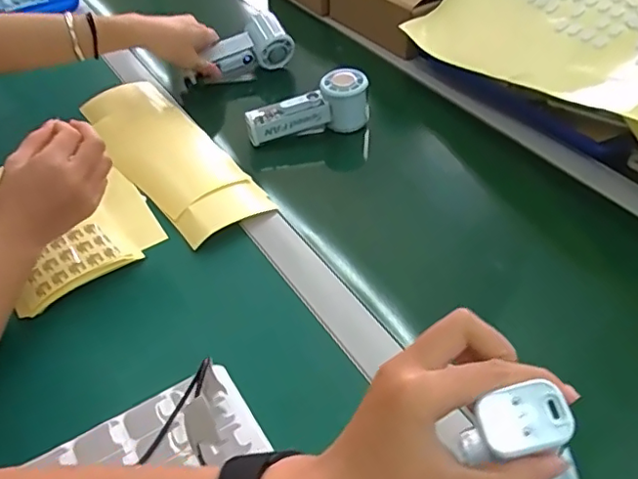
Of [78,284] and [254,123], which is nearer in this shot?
[78,284]

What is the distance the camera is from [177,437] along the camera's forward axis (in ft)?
1.36

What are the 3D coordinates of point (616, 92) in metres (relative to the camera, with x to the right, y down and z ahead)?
(0.301, -0.148, 0.560)

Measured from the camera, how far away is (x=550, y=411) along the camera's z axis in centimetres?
25.2

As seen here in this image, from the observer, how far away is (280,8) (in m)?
0.99

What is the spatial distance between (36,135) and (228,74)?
0.35 metres

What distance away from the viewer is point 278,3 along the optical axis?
99.5 cm

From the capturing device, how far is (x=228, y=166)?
0.76m

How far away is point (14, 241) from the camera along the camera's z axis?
47.1 cm

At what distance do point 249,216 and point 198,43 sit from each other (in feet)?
1.05

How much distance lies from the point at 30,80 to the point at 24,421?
1.339 ft

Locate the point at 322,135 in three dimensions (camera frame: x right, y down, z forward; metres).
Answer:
(0.005, -0.131, 0.706)

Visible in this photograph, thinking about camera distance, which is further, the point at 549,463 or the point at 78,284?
the point at 78,284

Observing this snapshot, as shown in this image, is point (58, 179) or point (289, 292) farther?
point (289, 292)

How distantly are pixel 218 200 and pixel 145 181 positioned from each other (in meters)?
0.21

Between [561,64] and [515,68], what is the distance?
0.173 feet

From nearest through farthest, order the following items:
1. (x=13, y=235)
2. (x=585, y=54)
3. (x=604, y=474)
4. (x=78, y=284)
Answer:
(x=13, y=235) < (x=78, y=284) < (x=585, y=54) < (x=604, y=474)

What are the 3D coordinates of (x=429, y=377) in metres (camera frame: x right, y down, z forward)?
(0.052, 0.065, 0.264)

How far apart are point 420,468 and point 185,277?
1.129 ft

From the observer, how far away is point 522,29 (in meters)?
0.67

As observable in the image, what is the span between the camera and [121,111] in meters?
0.72

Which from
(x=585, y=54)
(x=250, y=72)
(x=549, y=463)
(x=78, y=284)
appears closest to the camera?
(x=549, y=463)

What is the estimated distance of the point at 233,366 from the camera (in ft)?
1.84
